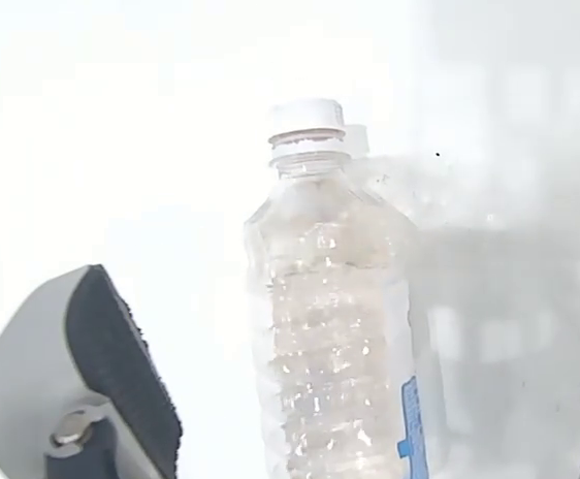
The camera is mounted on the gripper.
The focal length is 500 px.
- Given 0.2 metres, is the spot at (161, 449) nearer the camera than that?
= yep
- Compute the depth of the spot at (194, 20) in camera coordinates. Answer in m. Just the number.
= 0.241
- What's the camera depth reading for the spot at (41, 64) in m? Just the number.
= 0.262
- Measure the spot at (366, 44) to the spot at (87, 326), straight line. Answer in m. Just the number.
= 0.174
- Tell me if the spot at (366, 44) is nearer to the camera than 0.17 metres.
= nope
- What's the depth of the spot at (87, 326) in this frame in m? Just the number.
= 0.100
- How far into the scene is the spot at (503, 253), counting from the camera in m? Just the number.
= 0.209
